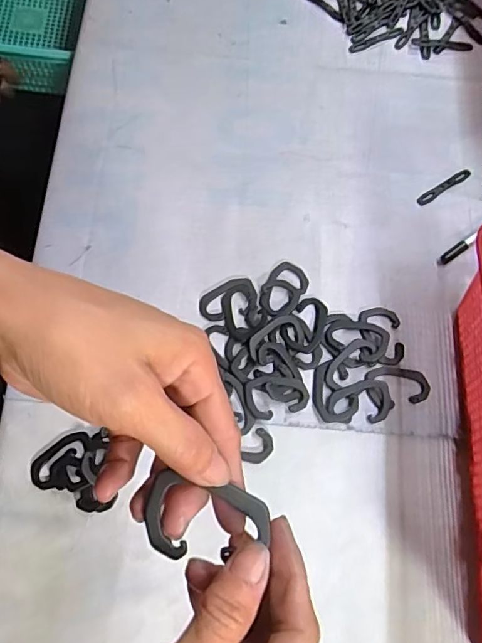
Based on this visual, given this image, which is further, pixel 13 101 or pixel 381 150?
pixel 13 101

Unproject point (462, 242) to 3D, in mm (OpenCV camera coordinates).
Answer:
(208, -74, 464)

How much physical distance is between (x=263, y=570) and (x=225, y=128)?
0.433 metres

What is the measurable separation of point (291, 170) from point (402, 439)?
0.275 metres

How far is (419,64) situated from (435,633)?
55.5 centimetres

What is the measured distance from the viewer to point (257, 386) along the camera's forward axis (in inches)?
16.45

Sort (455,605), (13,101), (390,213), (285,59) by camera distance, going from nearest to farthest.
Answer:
(455,605), (390,213), (285,59), (13,101)

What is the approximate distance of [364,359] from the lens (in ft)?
1.402

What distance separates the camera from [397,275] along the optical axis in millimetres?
458

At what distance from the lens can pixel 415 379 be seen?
1.398 ft

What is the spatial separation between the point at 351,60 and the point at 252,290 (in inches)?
11.90

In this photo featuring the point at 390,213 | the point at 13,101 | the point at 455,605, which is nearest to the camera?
the point at 455,605

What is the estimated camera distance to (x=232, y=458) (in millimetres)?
209

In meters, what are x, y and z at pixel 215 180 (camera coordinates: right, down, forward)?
(-0.025, -0.139, 0.488)

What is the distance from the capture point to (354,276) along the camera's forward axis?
459 millimetres

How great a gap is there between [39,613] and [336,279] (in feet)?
1.174

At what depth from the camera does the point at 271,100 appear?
520 millimetres

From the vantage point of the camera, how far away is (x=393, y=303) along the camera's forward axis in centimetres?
45.0

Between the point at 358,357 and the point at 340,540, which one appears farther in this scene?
the point at 358,357

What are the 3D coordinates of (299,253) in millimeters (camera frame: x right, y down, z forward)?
(56, -64, 467)

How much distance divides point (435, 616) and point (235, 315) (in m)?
0.279

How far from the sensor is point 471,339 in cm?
41.5

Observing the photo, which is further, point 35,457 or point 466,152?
point 466,152
